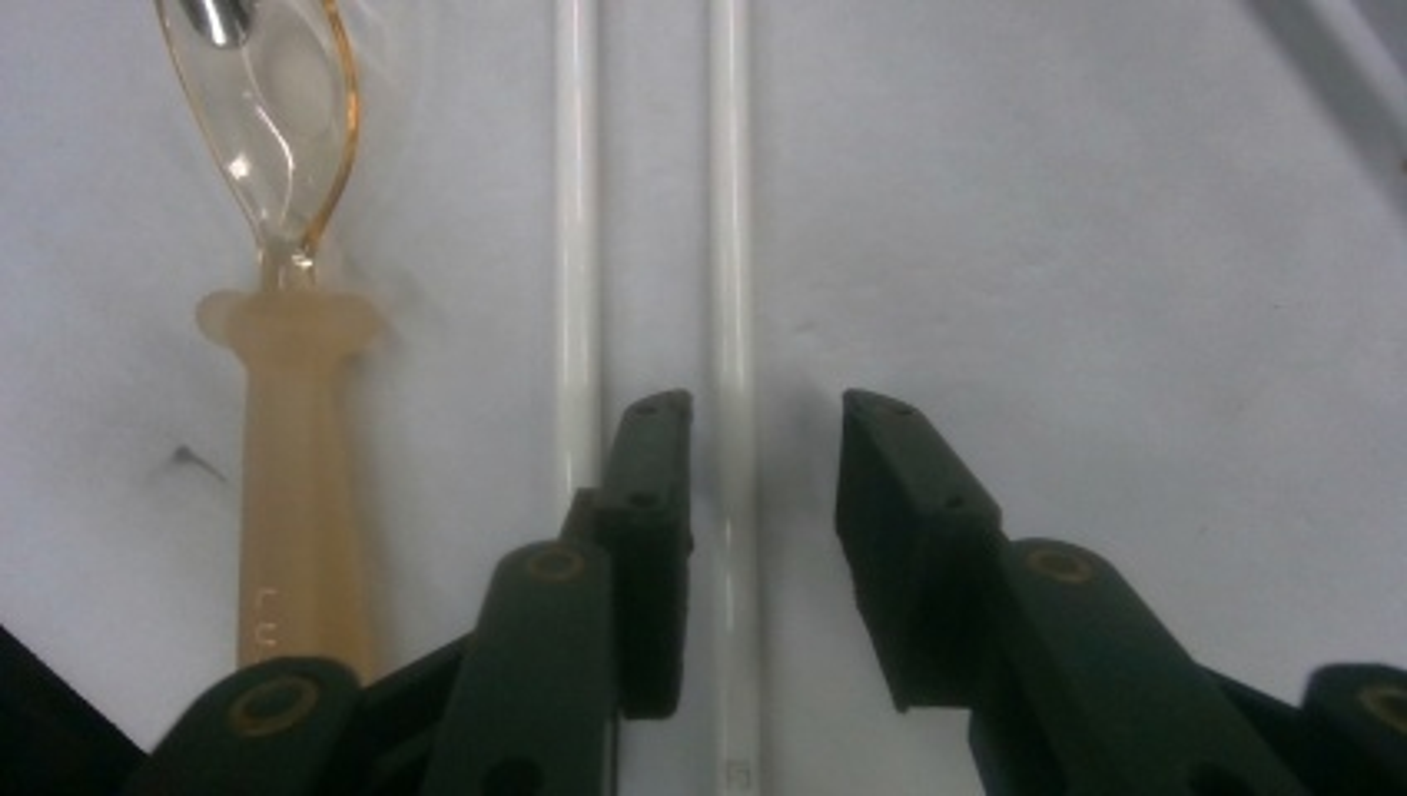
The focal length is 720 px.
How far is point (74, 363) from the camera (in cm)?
11.6
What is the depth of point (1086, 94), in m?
0.111
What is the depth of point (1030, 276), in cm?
11.5
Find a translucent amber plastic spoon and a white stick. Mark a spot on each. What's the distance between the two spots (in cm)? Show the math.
Translucent amber plastic spoon: pixel (260, 51), depth ≈ 10.8 cm
White stick: pixel (735, 588), depth ≈ 12.3 cm
Offset in the image plane ≈ 11.2 cm
Depth offset = 12.3 - 10.8 = 1.5 cm
Distance = √(offset in the image plane² + depth offset²) = √(11.2² + 1.5²) = 11.3 cm
